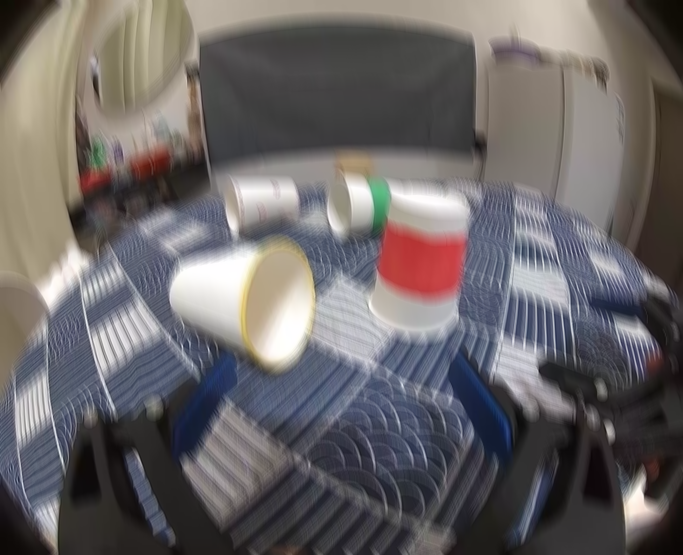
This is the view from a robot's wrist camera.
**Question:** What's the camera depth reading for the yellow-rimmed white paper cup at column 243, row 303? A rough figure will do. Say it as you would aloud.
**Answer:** twelve centimetres

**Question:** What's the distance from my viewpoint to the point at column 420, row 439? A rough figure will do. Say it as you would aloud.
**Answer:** twelve centimetres

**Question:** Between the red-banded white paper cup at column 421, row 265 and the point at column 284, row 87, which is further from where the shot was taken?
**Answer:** the point at column 284, row 87

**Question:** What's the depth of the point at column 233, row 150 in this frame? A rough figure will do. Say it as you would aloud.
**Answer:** ninety-three centimetres

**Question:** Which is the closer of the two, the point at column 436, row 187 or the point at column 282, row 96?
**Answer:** the point at column 436, row 187

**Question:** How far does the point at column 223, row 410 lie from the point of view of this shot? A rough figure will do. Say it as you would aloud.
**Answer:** thirteen centimetres

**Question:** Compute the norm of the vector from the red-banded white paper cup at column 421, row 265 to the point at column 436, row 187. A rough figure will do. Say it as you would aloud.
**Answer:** forty-three centimetres

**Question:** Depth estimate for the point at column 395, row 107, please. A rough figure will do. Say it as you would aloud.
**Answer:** eighty-eight centimetres

